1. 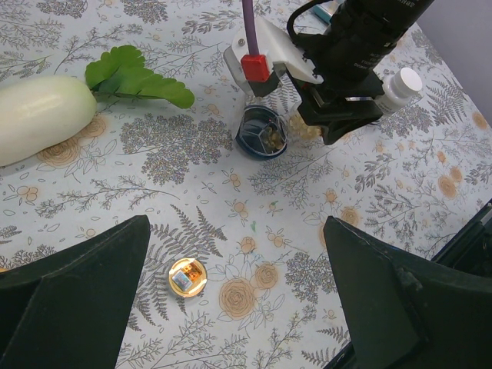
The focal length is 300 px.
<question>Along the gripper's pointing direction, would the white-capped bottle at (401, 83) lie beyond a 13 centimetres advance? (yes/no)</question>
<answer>yes</answer>
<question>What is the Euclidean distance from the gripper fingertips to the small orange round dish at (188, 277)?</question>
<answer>16.3 centimetres</answer>
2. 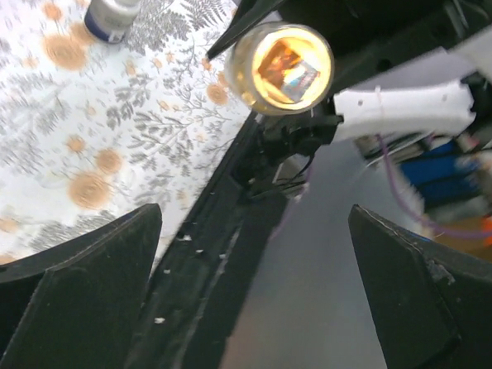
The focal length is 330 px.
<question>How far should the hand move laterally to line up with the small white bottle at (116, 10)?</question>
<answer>left 16.5 centimetres</answer>
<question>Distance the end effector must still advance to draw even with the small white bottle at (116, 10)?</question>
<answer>30.0 centimetres</answer>
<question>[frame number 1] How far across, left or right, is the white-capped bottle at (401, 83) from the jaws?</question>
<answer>right 21.6 centimetres</answer>
